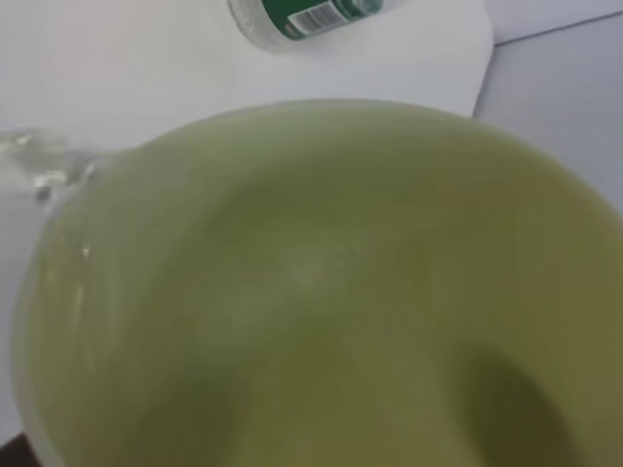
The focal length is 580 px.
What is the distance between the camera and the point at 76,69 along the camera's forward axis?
278 mm

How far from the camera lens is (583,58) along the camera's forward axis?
0.73 meters

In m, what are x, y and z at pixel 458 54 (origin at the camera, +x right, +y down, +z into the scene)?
(0.186, -0.228, 0.739)

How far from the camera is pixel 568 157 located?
2.021 feet

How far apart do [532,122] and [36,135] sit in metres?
0.57

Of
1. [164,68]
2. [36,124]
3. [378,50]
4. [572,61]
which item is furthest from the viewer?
[572,61]

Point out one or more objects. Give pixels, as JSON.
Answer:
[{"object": "yellow-green cup", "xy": [311, 293]}]

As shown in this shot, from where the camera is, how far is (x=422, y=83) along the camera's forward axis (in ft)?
2.09

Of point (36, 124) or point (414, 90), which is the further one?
point (414, 90)

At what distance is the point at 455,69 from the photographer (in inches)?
28.53

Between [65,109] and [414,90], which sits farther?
[414,90]

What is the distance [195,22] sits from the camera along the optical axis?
13.57 inches

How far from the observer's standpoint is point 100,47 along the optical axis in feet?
0.95

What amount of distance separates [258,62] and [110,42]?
12.3 cm

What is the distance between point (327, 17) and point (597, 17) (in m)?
0.60

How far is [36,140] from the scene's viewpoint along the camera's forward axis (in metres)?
0.26

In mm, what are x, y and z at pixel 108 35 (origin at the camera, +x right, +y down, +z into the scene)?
(-99, -100, 293)

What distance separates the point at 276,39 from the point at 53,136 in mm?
168
